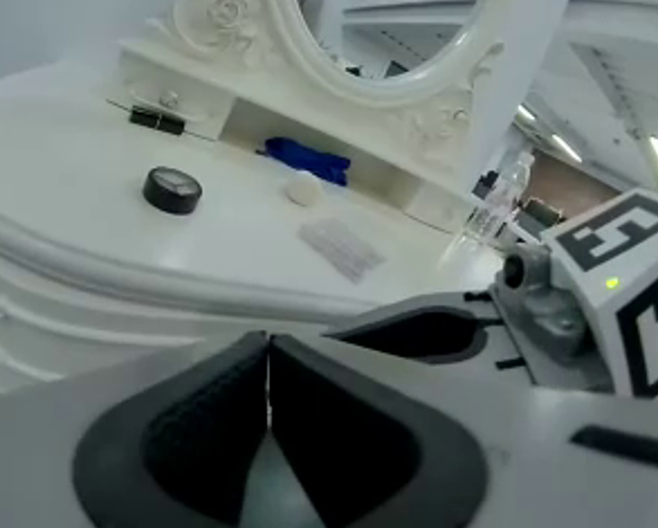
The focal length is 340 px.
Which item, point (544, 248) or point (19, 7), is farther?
point (19, 7)

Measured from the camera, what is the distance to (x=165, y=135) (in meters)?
0.376

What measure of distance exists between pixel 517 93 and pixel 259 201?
0.768 meters

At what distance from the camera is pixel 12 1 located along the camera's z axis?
0.291 metres

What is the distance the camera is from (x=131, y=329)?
0.697 ft

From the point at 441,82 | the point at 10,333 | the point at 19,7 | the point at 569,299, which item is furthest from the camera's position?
the point at 441,82

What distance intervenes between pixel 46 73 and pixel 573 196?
6.915 meters

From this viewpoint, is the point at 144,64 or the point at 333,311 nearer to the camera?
the point at 333,311

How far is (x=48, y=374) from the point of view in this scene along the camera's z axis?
0.213 m

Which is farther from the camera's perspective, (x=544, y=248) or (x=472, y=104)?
(x=472, y=104)

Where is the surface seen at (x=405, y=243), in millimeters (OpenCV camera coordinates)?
(114, -28, 513)

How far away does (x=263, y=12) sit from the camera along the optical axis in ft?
1.449

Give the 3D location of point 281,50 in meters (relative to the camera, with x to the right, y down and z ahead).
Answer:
(-0.071, -0.360, 0.494)

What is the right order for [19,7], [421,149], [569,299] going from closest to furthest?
[569,299] → [19,7] → [421,149]

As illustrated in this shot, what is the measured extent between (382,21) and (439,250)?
5520 mm

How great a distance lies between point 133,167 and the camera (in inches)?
10.88

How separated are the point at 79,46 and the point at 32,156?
0.380m

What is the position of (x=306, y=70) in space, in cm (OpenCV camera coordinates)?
(-3.1, -33.3, 52.4)

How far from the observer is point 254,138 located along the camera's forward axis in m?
0.545

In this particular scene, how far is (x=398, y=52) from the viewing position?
5398mm

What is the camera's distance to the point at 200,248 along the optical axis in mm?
242

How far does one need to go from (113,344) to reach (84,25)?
535 millimetres

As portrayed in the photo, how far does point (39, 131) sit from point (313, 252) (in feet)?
0.959
